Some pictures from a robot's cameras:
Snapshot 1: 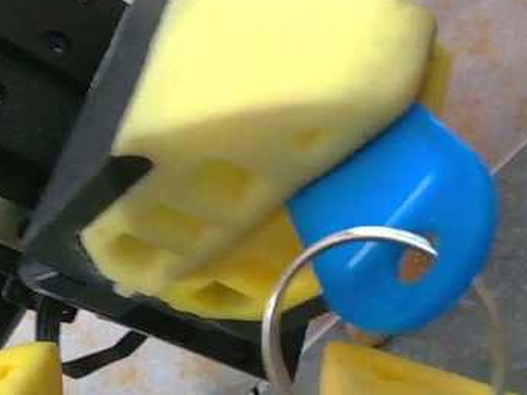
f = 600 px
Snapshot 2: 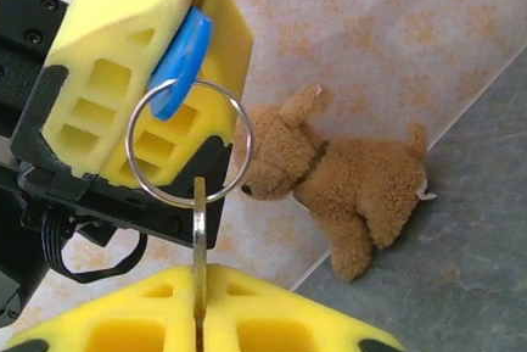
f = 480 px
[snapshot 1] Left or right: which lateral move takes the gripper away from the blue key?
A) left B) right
A
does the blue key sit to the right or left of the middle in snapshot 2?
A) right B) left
B
